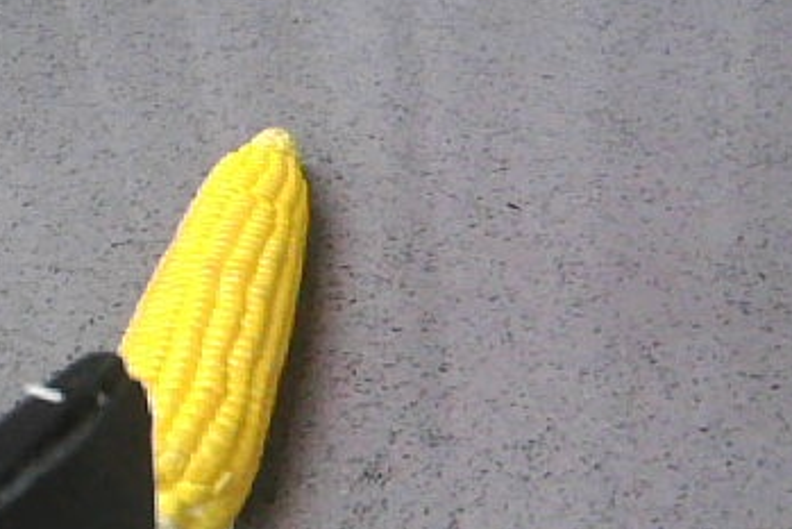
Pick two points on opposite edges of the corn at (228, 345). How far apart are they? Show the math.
True size ≈ 4.9 cm
Edges: (129, 322), (286, 359)
Size in the image = sqrt((286 - 129)^2 + (359 - 322)^2) = 161 px
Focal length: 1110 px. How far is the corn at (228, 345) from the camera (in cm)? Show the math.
Depth = focal length * true size / size in the image = 1110 * 4.9 / 161 = 33.8 cm
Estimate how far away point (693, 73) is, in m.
0.522
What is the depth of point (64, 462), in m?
0.094
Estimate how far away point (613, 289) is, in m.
0.406
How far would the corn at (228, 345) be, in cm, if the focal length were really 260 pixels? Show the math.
Depth = focal length * true size / size in the image = 260 * 4.9 / 161 = 7.9 cm
